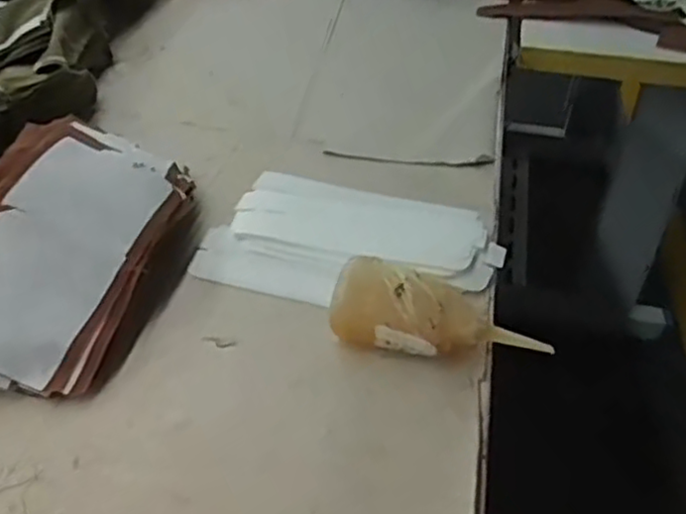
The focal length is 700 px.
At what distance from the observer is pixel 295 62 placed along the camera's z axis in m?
0.98

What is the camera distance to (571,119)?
231.0cm

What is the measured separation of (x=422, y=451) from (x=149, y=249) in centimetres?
27.6

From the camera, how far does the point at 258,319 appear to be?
1.908 feet

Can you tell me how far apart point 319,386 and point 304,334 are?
55mm

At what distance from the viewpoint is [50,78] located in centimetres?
75.5

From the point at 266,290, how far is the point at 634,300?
1230mm

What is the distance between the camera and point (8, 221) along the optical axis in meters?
0.56

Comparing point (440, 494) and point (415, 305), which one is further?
point (415, 305)

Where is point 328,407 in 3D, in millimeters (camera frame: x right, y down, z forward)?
(-10, 109, 504)

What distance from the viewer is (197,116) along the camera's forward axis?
82.0 centimetres

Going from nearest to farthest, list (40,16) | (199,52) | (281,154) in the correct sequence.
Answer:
(281,154) < (40,16) < (199,52)

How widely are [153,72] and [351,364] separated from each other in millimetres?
563

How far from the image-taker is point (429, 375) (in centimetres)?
53.4

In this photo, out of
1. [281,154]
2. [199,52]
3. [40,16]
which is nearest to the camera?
[281,154]

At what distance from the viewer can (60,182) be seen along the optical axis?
23.29 inches

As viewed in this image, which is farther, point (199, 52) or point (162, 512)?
point (199, 52)

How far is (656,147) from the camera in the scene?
1.31 m

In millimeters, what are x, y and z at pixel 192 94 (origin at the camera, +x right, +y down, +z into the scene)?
(-188, -203, 869)

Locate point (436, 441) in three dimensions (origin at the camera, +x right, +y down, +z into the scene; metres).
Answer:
(0.065, 0.128, 0.483)

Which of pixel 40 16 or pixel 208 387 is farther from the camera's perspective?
pixel 40 16

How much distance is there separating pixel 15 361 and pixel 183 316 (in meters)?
0.13

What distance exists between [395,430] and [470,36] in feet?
2.55
